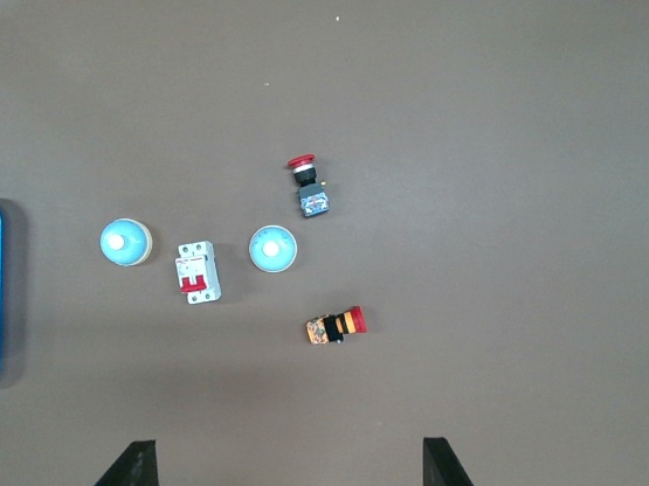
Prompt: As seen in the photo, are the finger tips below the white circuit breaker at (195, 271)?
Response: yes

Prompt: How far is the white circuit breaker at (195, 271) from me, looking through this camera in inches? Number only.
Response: 22.0

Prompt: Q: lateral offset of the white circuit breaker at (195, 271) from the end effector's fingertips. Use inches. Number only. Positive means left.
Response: 5.5

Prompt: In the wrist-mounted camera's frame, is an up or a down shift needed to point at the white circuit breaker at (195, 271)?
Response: up

